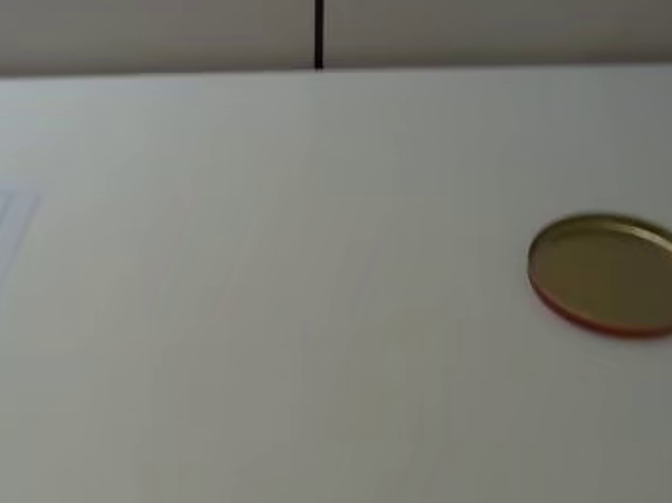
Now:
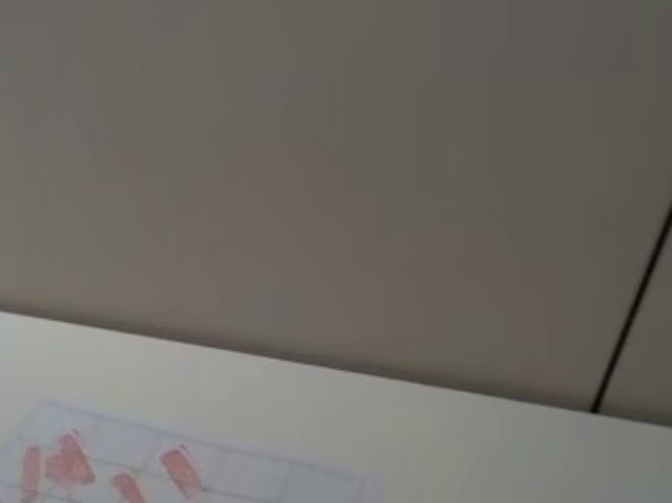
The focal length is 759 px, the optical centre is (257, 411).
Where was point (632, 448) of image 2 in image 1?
[342, 100]
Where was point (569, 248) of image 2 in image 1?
out of view
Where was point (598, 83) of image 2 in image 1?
out of view
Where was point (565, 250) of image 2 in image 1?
out of view
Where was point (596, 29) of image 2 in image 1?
out of view
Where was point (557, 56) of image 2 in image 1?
out of view
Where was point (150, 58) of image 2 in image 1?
out of view
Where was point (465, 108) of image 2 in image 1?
out of view
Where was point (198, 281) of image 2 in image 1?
out of view
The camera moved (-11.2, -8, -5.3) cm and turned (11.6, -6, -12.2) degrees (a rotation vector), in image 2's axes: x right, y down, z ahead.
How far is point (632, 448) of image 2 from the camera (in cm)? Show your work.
In image 1: (342, 100)
Lens distortion: small
With the camera's turn undone = (342, 100) rotated by (-11.6, 6, 12.2) degrees = (462, 294)
Parallax in x = 462 - 632 = -170 px
Pixels from centre = 462 - 257 = 205 px
Depth = (focal length * move right - pixels from centre * move ahead) / parallax = (759 * (-11.2) - 205 * (-5.3)) / (-170) = (-8500.8 - (-1086.5)) / (-170) = -7414.3 / (-170) = 43.6 cm
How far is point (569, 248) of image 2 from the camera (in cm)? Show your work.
In image 1: out of view, so can't triangulate
Estimated depth ≈ 40.4 cm
